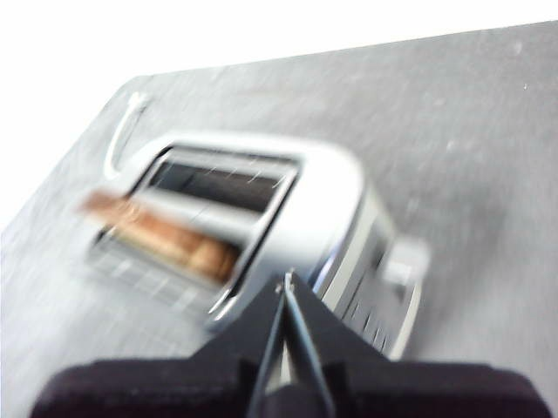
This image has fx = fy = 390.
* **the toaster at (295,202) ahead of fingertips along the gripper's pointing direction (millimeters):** 117
